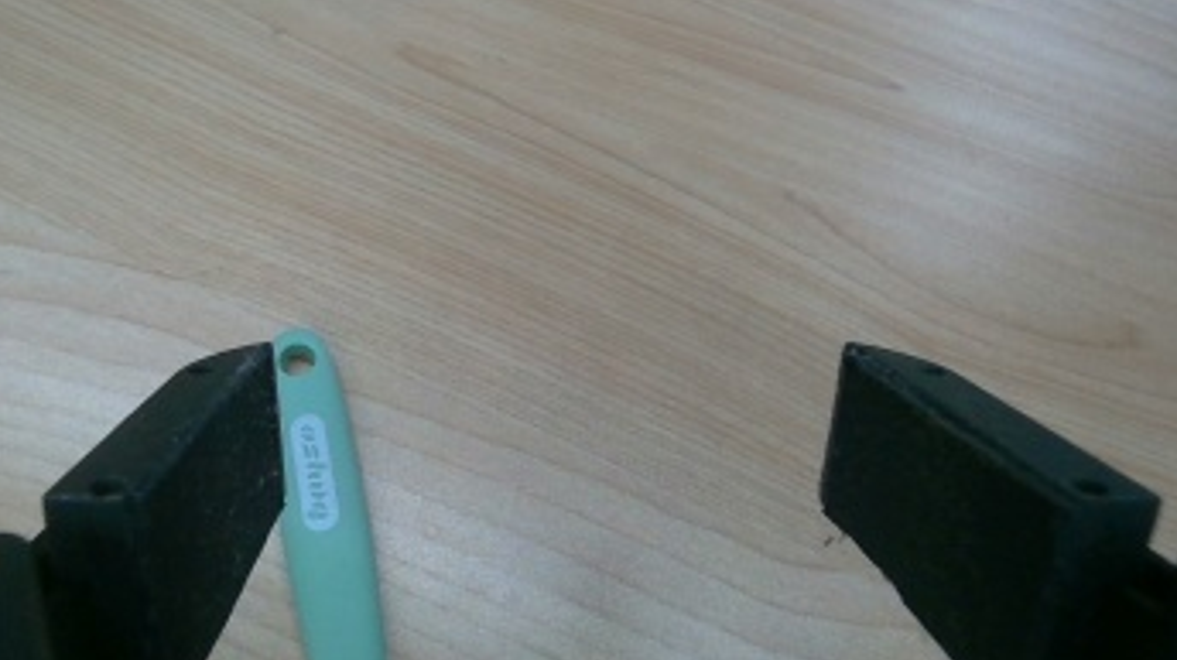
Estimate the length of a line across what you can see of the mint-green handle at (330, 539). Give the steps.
Real size ≈ 1.7 cm
Endpoints: (286, 546), (371, 534)
Apparent size = √((371 − 286)² + (546 − 534)²) = 86 px
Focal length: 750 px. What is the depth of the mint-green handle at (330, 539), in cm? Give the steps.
Distance from the camera = focal length × real size / apparent size = 750 × 1.7 / 86 = 14.8 cm
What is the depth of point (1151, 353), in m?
0.194
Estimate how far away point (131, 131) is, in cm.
19.4
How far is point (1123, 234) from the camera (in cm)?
21.1
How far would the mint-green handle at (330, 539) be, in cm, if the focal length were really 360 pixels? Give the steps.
Distance from the camera = focal length × real size / apparent size = 360 × 1.7 / 86 = 7.1 cm
